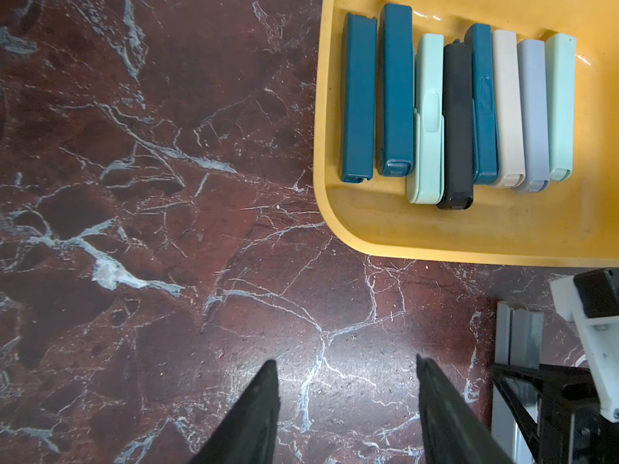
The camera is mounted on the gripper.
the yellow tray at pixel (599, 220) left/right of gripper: right
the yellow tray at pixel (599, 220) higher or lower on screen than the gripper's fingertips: higher
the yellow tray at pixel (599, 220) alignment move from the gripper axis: 11in to the right, 3in down
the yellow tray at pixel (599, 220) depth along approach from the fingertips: 9in
